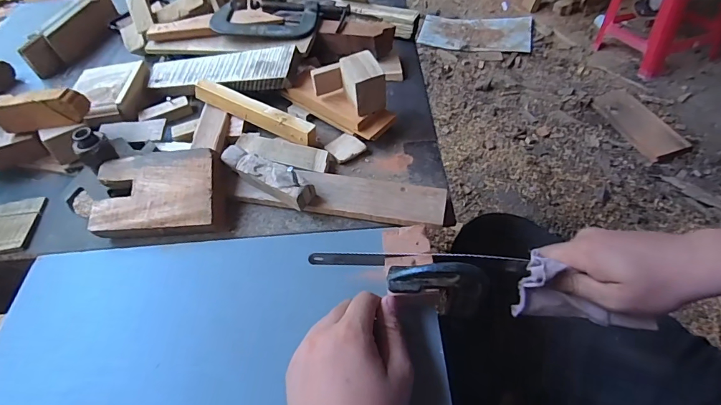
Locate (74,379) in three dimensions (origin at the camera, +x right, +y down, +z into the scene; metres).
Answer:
(-0.243, 0.151, 0.353)

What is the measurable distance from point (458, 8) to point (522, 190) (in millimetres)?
1389

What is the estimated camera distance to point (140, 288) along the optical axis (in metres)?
0.396

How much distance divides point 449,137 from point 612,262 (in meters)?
1.283

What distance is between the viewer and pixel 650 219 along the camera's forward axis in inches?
48.59

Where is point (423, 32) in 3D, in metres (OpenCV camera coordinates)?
(0.316, -0.857, 2.092)

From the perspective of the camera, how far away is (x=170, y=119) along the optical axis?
56.3cm

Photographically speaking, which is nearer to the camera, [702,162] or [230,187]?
[230,187]

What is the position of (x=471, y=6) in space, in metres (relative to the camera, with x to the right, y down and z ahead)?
(0.608, -1.073, 2.267)

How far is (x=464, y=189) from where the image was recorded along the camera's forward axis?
4.563 ft

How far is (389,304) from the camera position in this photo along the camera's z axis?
33.3cm

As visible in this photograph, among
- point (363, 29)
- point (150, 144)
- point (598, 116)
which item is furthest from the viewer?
point (598, 116)

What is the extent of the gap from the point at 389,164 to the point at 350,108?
0.264ft

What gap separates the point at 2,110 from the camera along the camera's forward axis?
0.481 meters

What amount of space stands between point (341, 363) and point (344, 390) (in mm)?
16

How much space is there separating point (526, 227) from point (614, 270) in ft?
0.985

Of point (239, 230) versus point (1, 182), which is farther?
point (1, 182)

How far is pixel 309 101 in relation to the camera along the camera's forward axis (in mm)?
521

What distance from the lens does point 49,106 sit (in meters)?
0.477

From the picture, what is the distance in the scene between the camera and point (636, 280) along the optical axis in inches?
12.94

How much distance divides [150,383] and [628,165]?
4.984 feet

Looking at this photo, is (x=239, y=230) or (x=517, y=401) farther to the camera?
(x=517, y=401)

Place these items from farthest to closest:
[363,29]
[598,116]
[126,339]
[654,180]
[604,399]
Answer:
[598,116], [654,180], [363,29], [604,399], [126,339]
